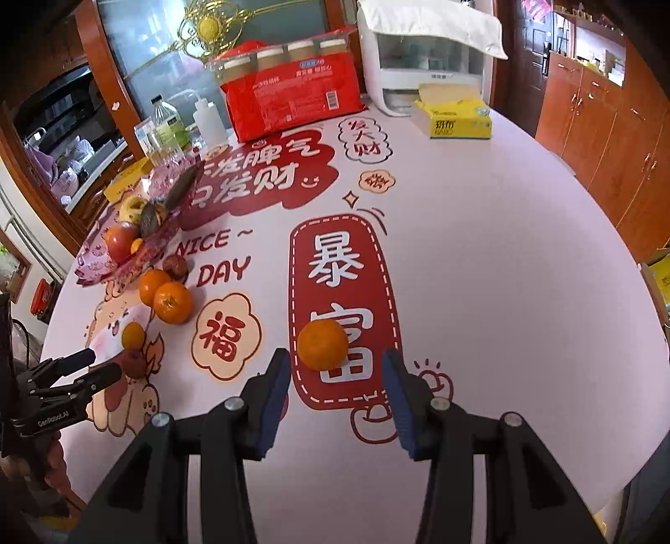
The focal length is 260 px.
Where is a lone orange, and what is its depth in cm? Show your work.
Pixel: (322, 343)
Edge pixels: (321, 319), (324, 371)
Size in pixels = √((324 - 321)² + (371 - 319)²) = 52 px
True size ≈ 3.9 cm
Distance = focal length × true size / size in pixels = 260 × 3.9 / 52 = 19.5 cm
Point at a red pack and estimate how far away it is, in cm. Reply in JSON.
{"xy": [292, 96], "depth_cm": 40.7}
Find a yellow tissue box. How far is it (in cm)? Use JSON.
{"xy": [452, 117], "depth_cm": 33.5}
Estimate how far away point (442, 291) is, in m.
0.220
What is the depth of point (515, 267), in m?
0.221
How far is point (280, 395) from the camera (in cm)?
9.1
